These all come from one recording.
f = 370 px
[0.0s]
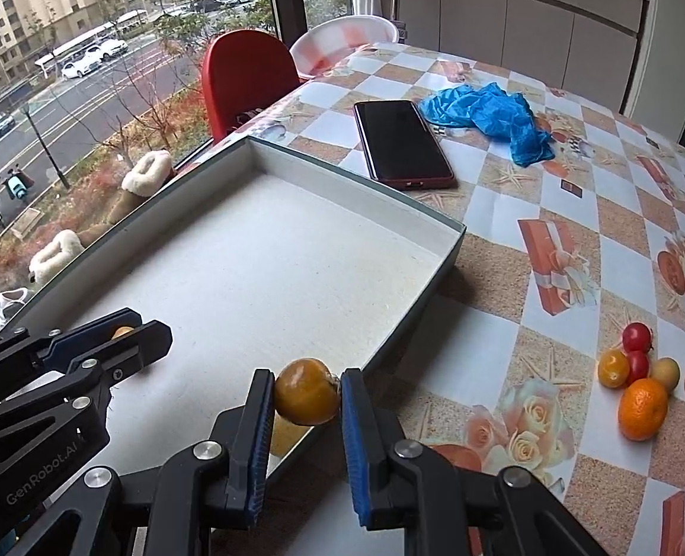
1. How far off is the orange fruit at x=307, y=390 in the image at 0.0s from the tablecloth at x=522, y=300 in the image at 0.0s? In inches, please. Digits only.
7.1
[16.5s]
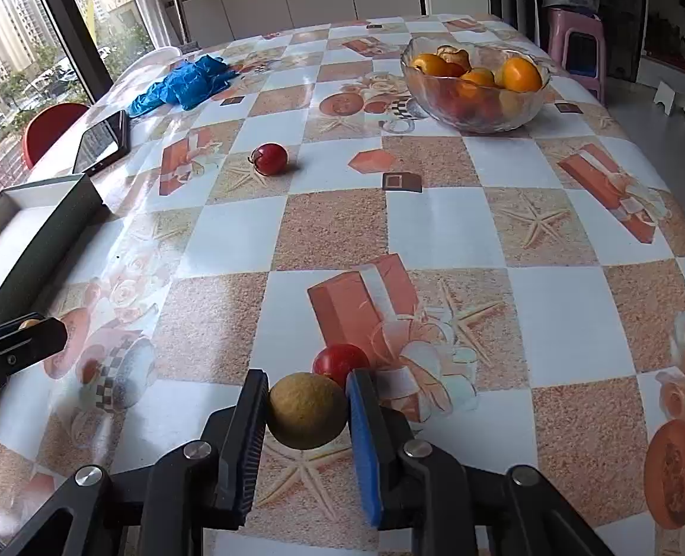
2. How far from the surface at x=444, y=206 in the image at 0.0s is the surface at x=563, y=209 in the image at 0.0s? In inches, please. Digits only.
4.7
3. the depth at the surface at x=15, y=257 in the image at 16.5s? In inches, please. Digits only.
9.9
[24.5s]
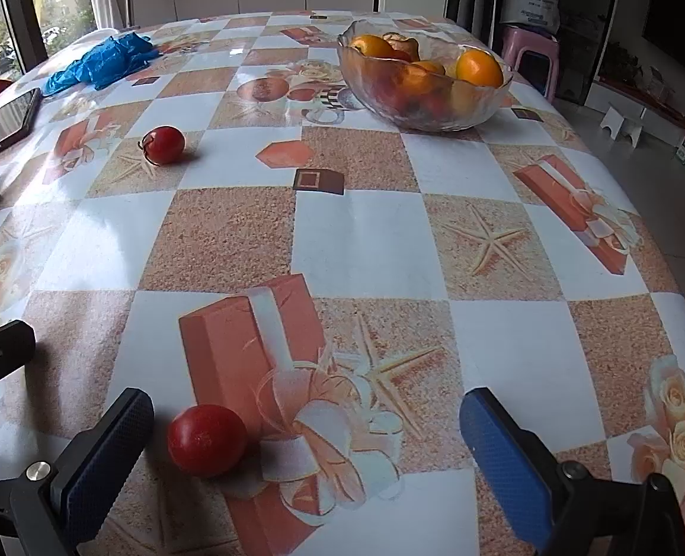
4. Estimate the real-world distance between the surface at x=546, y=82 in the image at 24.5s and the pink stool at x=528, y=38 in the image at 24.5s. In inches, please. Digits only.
9.8
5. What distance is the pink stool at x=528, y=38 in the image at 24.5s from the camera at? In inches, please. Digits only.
46.5
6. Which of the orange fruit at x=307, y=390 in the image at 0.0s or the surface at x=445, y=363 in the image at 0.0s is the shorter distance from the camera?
orange fruit at x=307, y=390 in the image at 0.0s
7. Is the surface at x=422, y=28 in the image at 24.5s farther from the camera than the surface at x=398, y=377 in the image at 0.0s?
Yep
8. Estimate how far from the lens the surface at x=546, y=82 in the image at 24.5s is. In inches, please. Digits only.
53.1
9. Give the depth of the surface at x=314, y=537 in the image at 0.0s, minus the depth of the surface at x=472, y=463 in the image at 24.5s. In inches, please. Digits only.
1.7
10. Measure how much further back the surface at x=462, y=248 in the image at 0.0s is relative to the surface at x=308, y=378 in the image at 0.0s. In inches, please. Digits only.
5.8
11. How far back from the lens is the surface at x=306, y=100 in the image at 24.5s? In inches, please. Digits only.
9.7
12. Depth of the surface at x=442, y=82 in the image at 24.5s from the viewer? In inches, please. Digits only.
7.2
